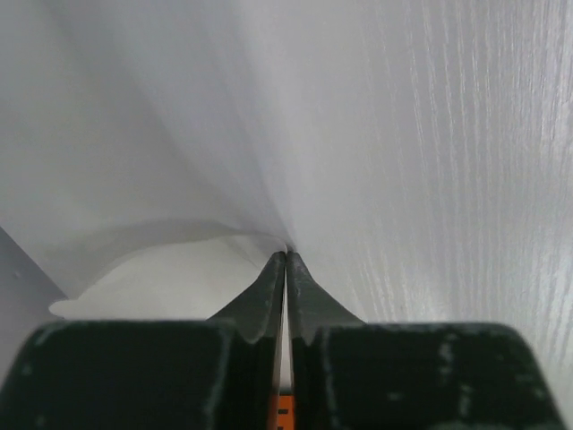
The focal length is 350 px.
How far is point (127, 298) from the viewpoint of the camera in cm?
18.9

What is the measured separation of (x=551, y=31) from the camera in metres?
0.090

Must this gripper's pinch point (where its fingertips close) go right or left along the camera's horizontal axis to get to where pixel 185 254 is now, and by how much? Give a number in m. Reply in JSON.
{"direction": "left", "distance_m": 0.046}

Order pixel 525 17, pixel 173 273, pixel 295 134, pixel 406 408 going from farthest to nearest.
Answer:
pixel 173 273 > pixel 295 134 > pixel 525 17 > pixel 406 408

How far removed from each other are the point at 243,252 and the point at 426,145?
0.086m

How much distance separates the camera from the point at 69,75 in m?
0.120

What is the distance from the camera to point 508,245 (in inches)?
5.11

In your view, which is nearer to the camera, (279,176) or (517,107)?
(517,107)

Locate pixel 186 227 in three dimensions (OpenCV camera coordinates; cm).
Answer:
(-4.4, 0.4, 15.1)

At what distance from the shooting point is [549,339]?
0.505ft

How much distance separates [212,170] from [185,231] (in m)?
0.036

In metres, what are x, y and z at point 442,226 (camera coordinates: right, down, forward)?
(0.057, 0.003, 0.130)

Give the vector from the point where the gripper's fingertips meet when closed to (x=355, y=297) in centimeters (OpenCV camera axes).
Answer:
(3.2, 1.9, 0.9)

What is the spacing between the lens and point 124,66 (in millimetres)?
115

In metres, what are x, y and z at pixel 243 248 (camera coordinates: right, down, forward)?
(-0.020, 0.013, 0.153)

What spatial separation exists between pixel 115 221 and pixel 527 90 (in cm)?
16.2

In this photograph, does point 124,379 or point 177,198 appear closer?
point 124,379

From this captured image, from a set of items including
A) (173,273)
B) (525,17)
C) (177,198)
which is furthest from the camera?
(173,273)

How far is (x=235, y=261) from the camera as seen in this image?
0.519 feet

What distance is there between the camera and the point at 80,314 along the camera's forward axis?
207mm

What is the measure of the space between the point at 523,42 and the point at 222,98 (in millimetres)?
88

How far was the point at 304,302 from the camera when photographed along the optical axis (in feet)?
0.299

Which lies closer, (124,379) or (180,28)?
(124,379)

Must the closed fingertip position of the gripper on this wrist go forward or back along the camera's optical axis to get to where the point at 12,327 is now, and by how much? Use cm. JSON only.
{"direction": "forward", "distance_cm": 5.6}

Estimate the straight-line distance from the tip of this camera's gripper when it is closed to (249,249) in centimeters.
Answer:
1.6

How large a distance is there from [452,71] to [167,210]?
11.6 centimetres

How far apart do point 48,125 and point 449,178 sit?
14.9 cm
